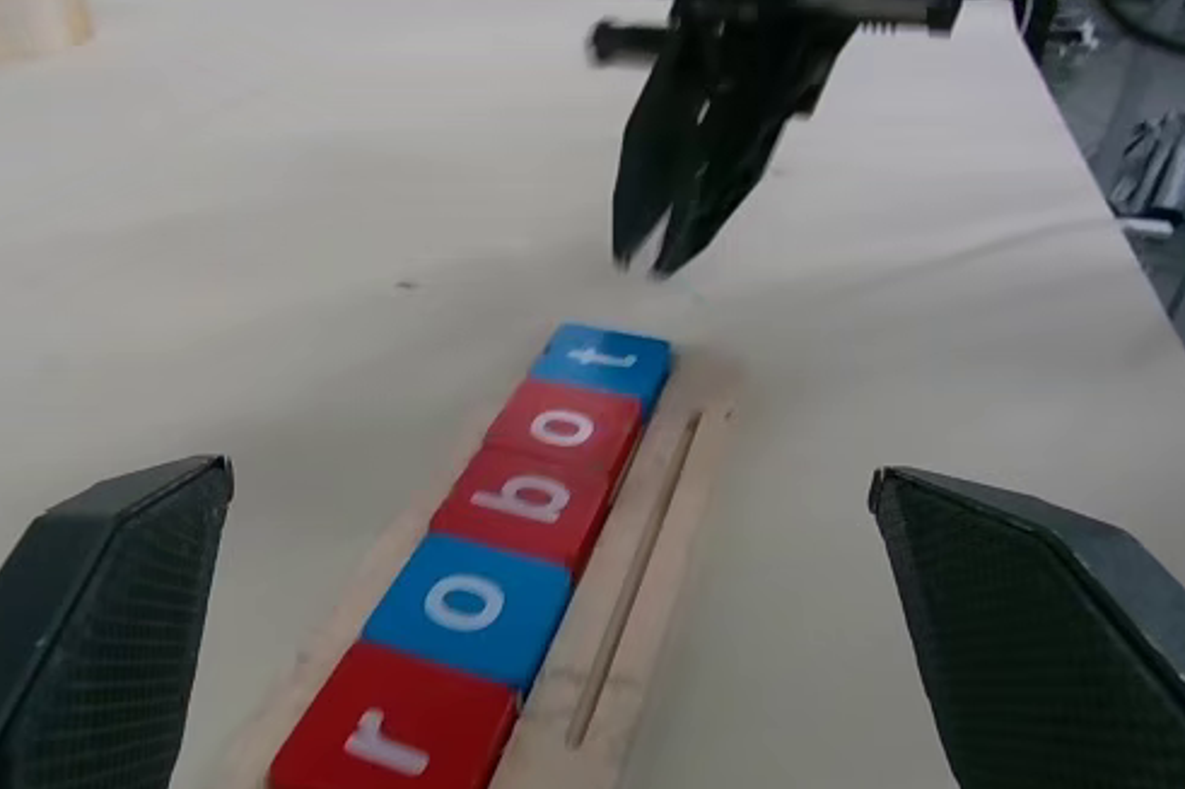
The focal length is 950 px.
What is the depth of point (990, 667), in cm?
8.0
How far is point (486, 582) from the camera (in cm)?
17.2
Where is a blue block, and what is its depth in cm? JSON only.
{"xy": [469, 606], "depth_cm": 16.7}
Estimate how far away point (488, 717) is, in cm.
14.7
